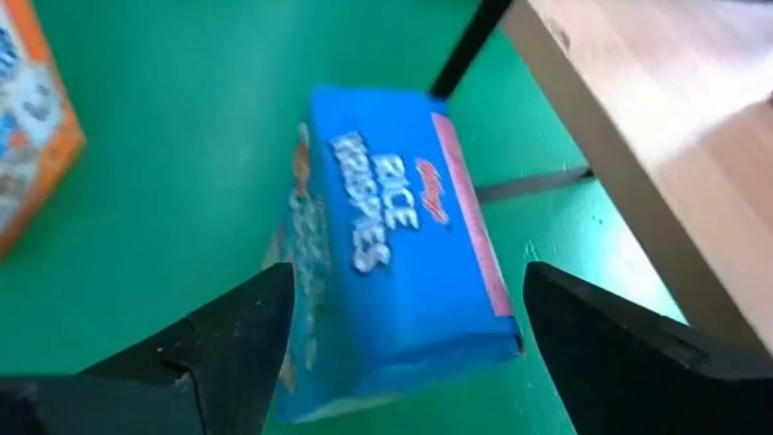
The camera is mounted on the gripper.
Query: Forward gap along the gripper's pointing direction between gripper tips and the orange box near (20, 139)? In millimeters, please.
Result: roughly 66 millimeters
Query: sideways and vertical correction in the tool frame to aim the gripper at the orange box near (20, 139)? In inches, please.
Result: left by 6 inches / up by 1 inch
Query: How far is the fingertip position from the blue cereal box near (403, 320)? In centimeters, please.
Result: roughly 3 centimeters
